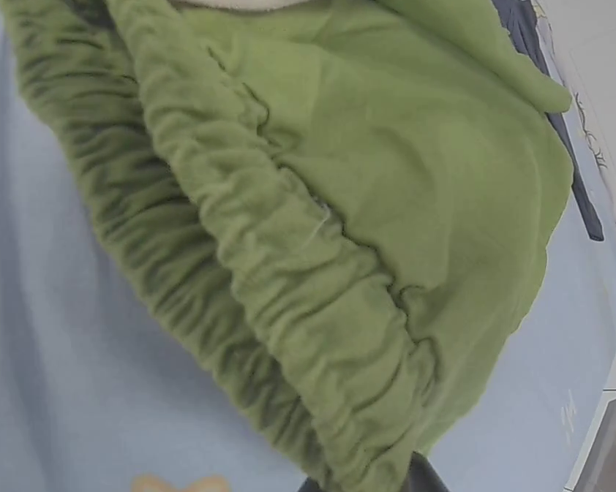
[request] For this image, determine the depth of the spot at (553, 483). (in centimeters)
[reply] 20.8 cm.
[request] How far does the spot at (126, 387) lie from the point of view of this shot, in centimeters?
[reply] 8.6 cm.
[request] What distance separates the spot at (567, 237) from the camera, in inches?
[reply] 14.4 in.
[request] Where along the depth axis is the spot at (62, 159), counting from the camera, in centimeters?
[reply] 9.0 cm.
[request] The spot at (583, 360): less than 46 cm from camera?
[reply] Yep.
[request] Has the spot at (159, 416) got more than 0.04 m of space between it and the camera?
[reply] Yep.
